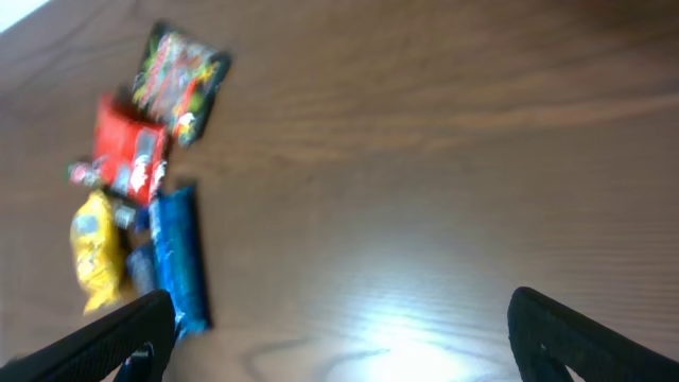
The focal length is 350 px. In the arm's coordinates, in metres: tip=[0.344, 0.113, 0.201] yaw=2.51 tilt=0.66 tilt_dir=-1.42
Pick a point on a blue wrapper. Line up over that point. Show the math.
Blue wrapper: at (180, 279)
Where the gripper would land: (463, 237)
Gap right in the image ≈ -0.308 m
Gap up in the image ≈ -0.065 m
Image right, in the arm's axes = (cos(yaw), sin(yaw)) = (cos(2.51), sin(2.51)) = (-0.807, 0.590)
Image up, in the arm's axes = (-sin(yaw), cos(yaw)) = (-0.590, -0.807)
Move = gap right × image right + gap up × image up = -0.308 × (-0.807, 0.590) + (-0.065) × (-0.590, -0.807) = (0.287, -0.129) m
Target = tip + move = (0.344, 0.113) + (0.287, -0.129) = (0.631, -0.016) m
Length of the move = √(0.287² + (-0.129)²) = 0.315 m
Lined up already (within 0.02 m)? 0.315 ≥ 0.02, so no
